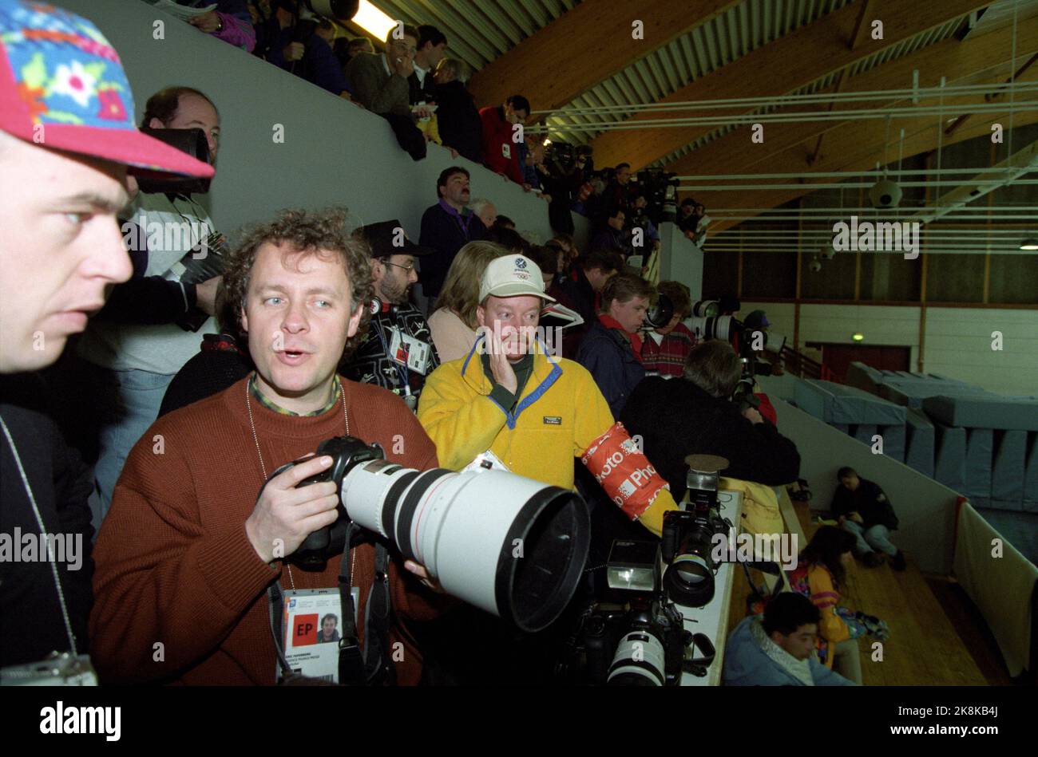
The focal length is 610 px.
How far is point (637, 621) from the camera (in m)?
1.15
